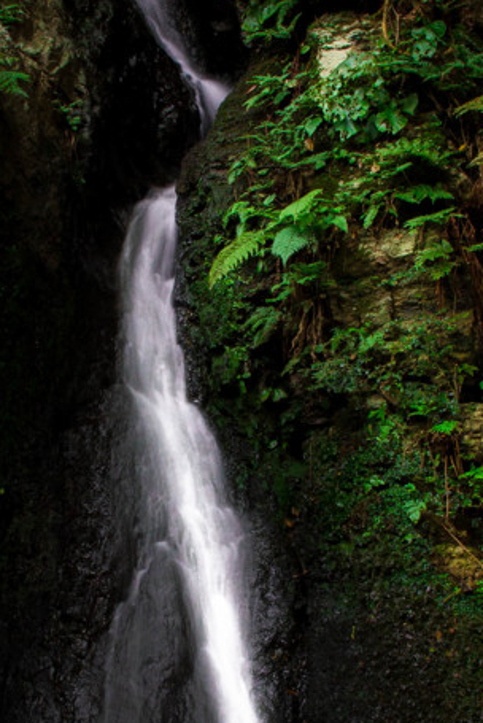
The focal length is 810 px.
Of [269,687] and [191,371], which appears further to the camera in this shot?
[191,371]

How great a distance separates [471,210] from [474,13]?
2328mm

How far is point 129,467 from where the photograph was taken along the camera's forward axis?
6.64m

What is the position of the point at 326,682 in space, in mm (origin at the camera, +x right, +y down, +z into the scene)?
(585, 2204, 5345)

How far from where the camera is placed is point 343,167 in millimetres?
6990

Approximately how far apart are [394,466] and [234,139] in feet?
12.5

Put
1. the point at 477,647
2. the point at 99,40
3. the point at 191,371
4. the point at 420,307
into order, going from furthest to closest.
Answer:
the point at 99,40
the point at 191,371
the point at 420,307
the point at 477,647

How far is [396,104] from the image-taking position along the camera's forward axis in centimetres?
705

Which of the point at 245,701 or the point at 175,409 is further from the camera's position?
the point at 175,409

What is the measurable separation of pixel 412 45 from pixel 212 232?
7.31ft

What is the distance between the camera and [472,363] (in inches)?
237

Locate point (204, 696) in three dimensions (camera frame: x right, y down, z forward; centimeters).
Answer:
(-26, 236, 544)

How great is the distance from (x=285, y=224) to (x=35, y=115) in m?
2.53

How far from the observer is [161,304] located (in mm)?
7940

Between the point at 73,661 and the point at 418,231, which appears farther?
the point at 418,231

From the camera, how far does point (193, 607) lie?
19.4 feet

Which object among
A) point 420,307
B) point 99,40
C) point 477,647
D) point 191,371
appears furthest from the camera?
point 99,40

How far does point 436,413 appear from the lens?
19.0 ft

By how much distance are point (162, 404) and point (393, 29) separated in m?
3.75

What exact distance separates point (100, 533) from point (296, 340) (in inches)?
84.0

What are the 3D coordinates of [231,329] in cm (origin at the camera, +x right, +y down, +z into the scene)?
(-10, -23, 694)

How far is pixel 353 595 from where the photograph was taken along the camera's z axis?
5.51 metres

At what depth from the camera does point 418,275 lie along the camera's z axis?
6348mm
